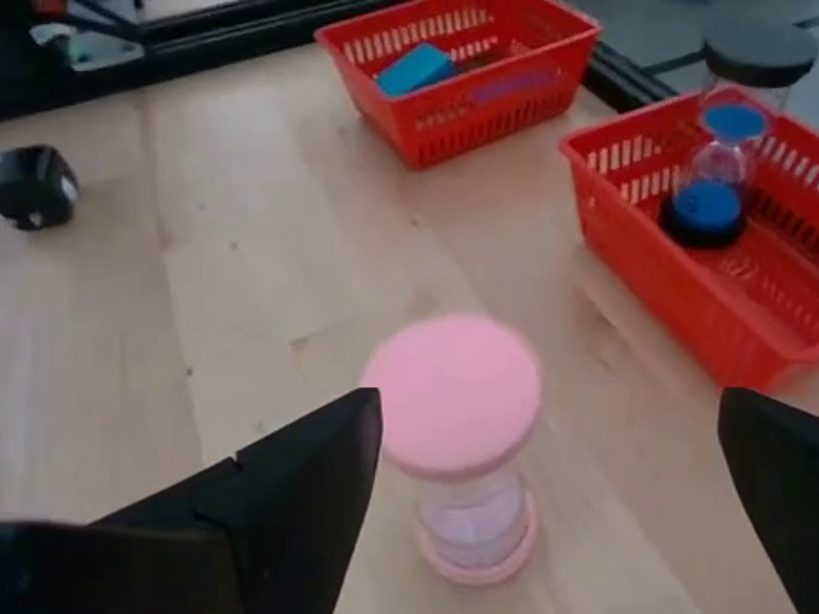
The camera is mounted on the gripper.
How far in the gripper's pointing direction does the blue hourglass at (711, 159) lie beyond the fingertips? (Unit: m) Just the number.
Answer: 0.188
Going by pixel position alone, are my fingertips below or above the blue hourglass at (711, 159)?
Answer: Below
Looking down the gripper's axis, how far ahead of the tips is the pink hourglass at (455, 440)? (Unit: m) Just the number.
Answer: 0.013
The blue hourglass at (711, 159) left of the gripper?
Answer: No
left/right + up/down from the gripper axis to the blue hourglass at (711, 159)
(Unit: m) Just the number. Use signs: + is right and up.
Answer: [0.095, 0.031]
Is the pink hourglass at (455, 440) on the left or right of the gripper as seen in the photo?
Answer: left
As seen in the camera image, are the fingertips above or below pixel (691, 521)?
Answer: Above
